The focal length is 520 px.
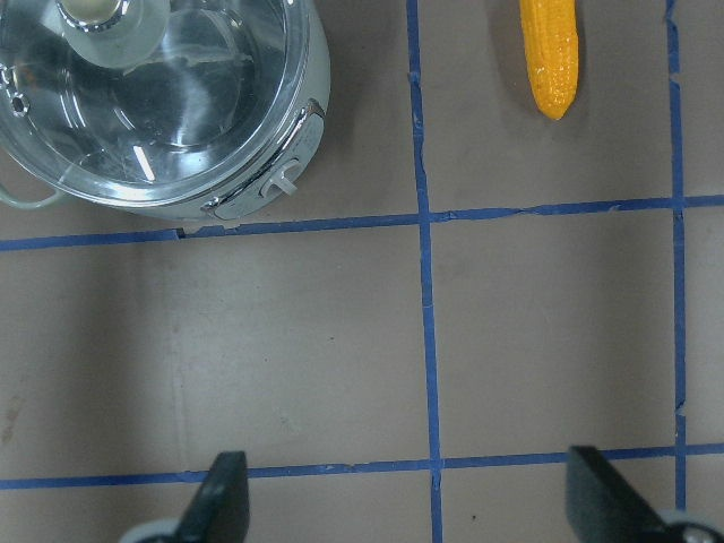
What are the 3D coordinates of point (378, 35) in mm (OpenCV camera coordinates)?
(9, -215, 483)

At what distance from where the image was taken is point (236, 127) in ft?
1.416

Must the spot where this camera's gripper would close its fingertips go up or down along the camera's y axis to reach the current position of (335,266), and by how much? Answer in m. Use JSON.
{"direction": "up", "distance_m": 0.062}

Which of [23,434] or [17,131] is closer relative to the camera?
[17,131]

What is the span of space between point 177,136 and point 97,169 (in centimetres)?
7.1

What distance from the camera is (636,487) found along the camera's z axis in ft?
1.666

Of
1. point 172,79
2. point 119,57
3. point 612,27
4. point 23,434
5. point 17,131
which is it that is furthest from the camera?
point 23,434

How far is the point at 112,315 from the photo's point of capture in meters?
0.505

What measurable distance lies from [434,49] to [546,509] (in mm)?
454

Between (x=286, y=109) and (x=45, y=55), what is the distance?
0.627 ft

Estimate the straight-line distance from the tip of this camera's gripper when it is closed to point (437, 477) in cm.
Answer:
38.4

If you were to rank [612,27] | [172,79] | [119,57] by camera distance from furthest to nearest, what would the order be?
[612,27]
[172,79]
[119,57]

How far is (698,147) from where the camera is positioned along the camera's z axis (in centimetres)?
48.5

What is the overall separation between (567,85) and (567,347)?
240 millimetres

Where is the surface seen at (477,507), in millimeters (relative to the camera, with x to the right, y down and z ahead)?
(107, 235, 512)

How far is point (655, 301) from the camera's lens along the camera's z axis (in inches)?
19.49

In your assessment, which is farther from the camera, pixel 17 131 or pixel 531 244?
pixel 531 244

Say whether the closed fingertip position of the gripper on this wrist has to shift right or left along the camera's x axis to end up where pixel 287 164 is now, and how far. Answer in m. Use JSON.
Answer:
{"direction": "left", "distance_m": 0.071}

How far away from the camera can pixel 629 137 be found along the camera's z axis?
485 millimetres

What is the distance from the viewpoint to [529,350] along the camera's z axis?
0.501 meters

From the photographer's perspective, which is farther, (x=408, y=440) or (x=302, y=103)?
(x=408, y=440)

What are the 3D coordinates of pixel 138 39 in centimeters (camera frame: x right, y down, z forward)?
(-14.0, -13.9, 31.7)

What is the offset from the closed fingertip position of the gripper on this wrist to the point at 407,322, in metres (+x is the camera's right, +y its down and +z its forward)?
(0.027, -0.007, 0.341)

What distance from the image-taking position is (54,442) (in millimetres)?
515

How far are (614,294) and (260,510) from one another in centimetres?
40.3

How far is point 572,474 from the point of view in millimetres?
142

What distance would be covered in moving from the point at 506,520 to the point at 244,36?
0.507 meters
